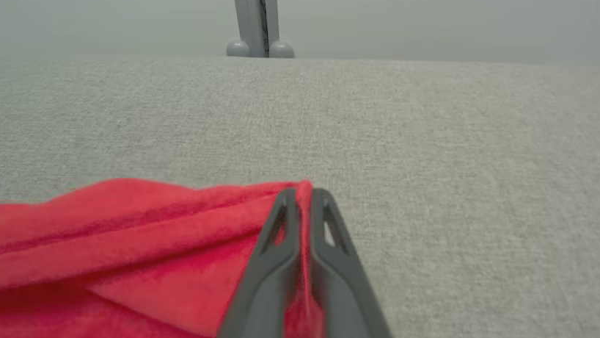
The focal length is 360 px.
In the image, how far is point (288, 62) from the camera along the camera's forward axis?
29.2cm

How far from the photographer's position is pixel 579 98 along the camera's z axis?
0.244m

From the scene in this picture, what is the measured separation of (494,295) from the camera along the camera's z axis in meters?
0.133

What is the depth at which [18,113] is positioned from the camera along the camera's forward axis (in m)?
0.232

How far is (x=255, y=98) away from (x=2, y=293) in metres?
0.168

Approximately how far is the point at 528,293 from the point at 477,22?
489 millimetres

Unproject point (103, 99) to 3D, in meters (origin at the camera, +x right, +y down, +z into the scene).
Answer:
(-0.133, -0.047, 0.243)

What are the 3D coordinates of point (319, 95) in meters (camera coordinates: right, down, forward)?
(0.013, -0.050, 0.244)

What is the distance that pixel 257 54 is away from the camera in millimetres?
589

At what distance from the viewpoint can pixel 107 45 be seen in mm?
603

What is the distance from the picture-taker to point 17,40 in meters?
0.615

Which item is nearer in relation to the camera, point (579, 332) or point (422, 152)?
point (579, 332)

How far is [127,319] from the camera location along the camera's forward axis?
0.119 metres

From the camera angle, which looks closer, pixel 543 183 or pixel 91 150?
pixel 543 183

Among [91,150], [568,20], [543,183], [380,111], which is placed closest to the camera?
[543,183]

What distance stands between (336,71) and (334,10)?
29.5 centimetres

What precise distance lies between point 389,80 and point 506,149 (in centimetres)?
9.9

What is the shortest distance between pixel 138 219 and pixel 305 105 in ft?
0.426

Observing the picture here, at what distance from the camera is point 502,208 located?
164 millimetres

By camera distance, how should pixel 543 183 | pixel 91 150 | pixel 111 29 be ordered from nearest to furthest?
1. pixel 543 183
2. pixel 91 150
3. pixel 111 29

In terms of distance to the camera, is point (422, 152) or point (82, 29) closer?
point (422, 152)

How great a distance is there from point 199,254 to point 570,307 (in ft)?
0.464

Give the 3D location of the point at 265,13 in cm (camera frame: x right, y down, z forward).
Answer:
(-5.4, -23.9, 55.5)
